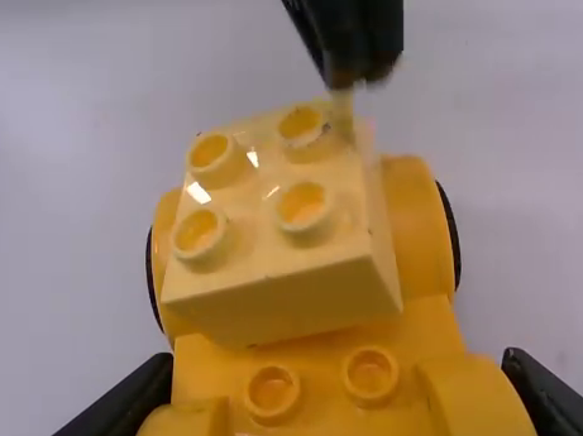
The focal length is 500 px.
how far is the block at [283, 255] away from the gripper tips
1.4in
